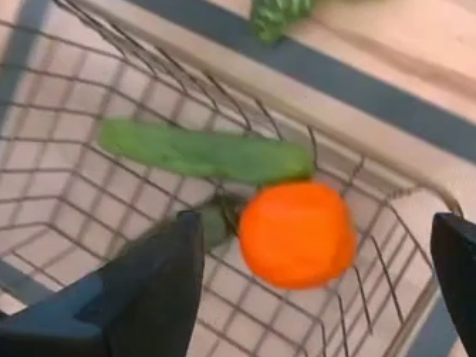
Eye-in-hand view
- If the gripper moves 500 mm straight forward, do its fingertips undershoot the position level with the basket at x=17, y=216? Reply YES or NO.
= NO
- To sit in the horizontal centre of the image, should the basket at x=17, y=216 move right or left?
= right
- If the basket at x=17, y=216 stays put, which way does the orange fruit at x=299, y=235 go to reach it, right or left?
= left
